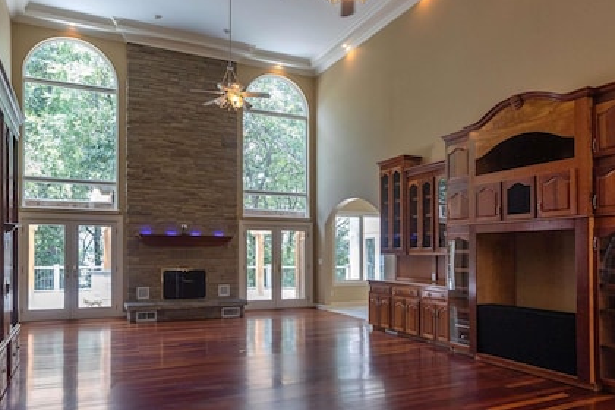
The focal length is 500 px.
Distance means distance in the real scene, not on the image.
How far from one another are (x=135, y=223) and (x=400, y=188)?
5.48m

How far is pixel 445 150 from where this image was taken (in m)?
7.15

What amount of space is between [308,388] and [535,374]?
2.52 metres

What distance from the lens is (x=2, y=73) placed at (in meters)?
4.57

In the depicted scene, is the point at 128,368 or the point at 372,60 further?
the point at 372,60

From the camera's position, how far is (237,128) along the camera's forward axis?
37.4ft

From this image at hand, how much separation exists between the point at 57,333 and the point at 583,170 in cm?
788

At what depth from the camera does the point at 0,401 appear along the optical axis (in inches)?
171

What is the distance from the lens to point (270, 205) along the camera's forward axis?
1179cm

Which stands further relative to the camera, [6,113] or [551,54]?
[551,54]

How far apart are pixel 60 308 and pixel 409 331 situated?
672cm

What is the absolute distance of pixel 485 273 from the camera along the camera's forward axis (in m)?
6.44

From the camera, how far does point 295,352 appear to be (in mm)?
6603

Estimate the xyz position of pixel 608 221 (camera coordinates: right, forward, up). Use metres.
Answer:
(2.88, 4.87, -0.16)

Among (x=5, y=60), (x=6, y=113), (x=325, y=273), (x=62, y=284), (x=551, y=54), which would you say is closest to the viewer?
(x=6, y=113)

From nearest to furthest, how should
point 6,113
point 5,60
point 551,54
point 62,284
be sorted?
point 6,113 → point 551,54 → point 5,60 → point 62,284

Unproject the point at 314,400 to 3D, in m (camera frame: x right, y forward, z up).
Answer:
(0.06, 4.49, -1.77)

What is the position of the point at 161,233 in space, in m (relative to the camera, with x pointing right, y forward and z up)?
(-3.05, 10.29, -0.60)

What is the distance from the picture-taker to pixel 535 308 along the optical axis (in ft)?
20.4

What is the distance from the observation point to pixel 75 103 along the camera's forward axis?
33.0 ft

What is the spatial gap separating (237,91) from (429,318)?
4.57 m

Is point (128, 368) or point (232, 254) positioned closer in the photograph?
point (128, 368)

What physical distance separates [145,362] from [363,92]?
21.9 ft
